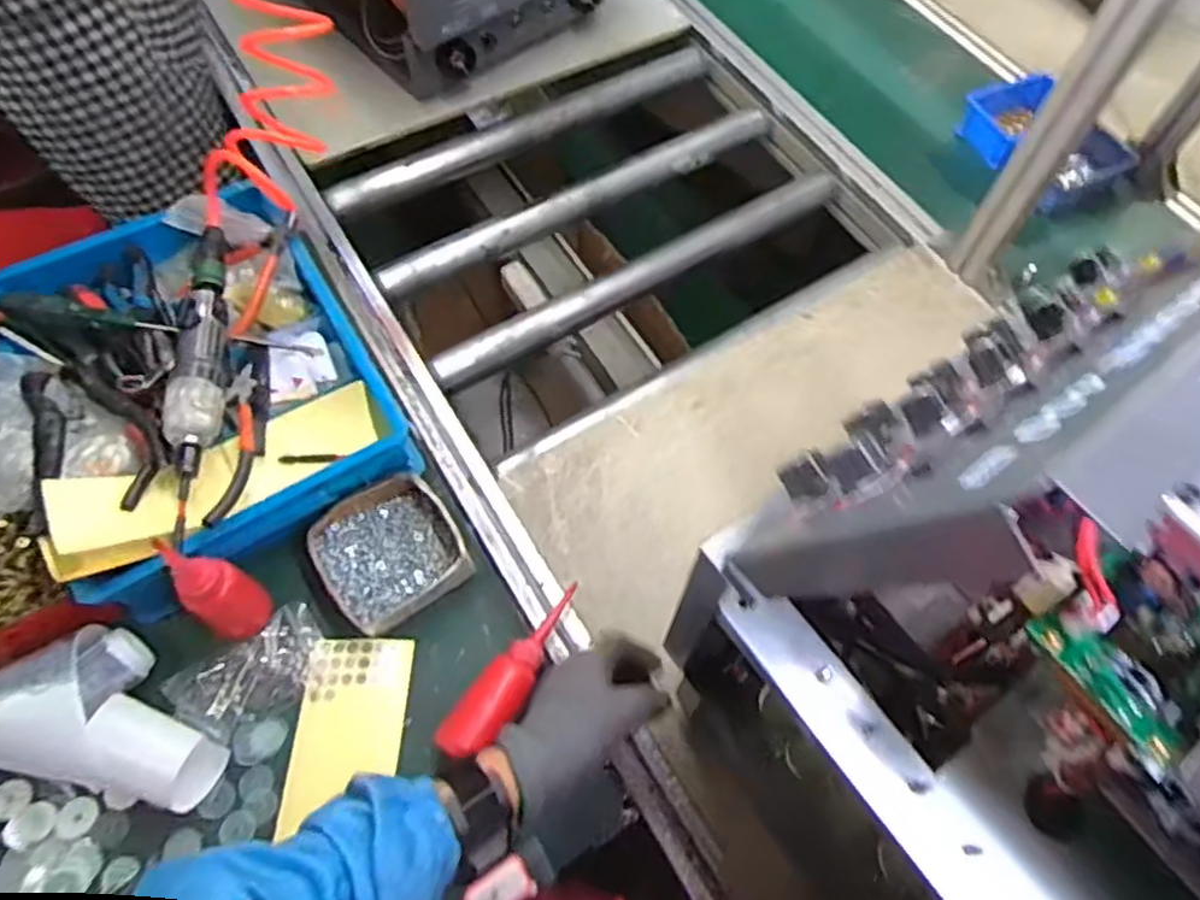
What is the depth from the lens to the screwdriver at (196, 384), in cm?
66.5
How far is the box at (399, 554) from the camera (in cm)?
67.3
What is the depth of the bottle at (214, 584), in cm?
60.7
